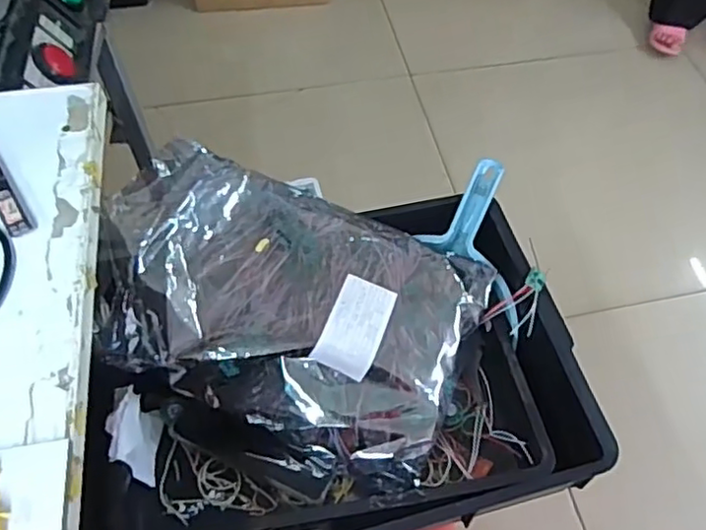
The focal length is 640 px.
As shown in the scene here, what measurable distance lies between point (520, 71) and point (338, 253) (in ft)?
4.03

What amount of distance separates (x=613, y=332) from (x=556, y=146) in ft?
1.92

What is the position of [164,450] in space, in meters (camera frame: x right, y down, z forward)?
(-0.180, 0.179, 0.621)

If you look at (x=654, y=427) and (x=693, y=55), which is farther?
(x=693, y=55)

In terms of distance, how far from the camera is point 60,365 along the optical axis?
0.39 m

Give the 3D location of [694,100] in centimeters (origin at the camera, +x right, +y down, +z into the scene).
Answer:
(86.6, -41.6, 157.0)

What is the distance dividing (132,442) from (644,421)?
1020 mm

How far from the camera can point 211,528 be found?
1.891 feet

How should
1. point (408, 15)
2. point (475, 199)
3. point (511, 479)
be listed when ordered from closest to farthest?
point (511, 479)
point (475, 199)
point (408, 15)

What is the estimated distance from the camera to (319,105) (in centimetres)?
162.5

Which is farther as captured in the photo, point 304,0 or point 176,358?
point 304,0

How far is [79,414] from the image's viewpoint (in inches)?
15.05

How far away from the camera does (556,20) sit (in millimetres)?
1739

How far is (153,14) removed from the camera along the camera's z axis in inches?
65.84

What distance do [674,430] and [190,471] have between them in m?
0.95

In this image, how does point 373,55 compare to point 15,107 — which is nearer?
point 15,107

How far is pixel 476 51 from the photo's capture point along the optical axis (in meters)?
1.69

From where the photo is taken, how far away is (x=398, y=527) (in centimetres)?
54.6

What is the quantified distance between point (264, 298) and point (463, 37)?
4.307ft

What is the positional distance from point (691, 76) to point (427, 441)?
142.3 cm

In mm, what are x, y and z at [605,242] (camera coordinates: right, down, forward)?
(652, -57, 1611)

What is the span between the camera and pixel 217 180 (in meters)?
0.65

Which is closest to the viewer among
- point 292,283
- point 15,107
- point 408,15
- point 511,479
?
point 15,107
